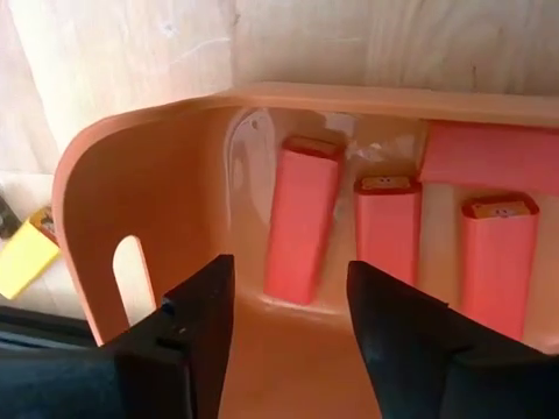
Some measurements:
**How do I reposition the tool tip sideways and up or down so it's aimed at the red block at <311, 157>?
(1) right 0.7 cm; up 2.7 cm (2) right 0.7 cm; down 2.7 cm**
1

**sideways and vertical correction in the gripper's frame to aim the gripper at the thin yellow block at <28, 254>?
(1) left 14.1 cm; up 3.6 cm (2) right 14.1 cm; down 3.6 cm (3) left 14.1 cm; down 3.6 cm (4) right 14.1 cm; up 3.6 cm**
3

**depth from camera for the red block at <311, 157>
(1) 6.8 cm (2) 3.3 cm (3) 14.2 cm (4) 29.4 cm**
3

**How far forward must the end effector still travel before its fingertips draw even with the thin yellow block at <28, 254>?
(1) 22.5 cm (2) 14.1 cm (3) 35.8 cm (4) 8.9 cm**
4

